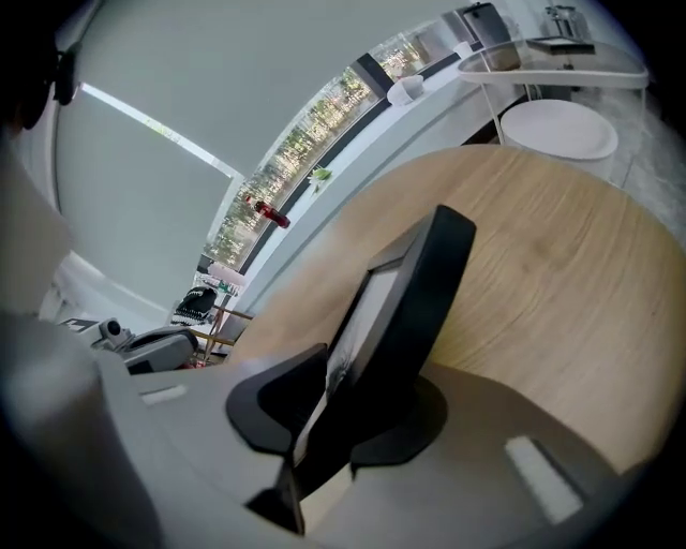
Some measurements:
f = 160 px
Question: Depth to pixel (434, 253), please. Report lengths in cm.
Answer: ~5.5 centimetres.

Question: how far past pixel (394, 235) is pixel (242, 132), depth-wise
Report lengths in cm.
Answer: ~37.9 centimetres.

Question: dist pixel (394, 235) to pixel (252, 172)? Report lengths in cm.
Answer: ~85.7 centimetres.

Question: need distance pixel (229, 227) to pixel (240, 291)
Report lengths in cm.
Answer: ~46.5 centimetres.

